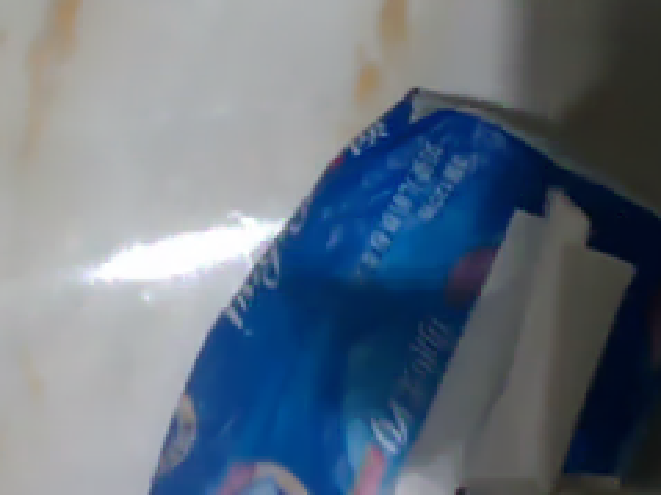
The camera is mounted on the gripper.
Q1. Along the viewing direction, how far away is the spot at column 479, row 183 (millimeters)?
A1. I'd estimate 306 millimeters.

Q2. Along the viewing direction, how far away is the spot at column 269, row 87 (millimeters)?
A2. I'd estimate 344 millimeters.

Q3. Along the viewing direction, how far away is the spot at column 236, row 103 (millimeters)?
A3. I'd estimate 344 millimeters.

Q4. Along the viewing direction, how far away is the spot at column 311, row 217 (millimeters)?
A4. I'd estimate 320 millimeters.

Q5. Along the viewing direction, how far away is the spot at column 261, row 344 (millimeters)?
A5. I'd estimate 324 millimeters.

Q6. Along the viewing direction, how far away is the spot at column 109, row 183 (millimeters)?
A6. I'd estimate 346 millimeters.

